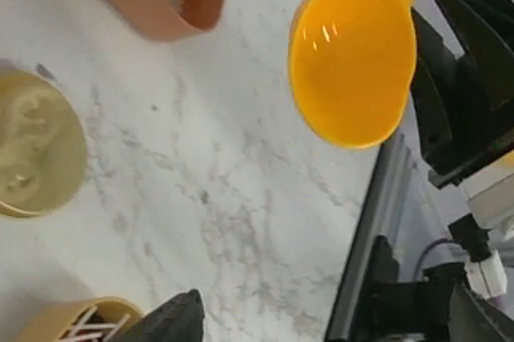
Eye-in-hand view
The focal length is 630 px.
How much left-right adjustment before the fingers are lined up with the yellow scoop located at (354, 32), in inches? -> right by 0.5
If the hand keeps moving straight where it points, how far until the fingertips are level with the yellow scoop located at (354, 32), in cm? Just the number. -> 16.6
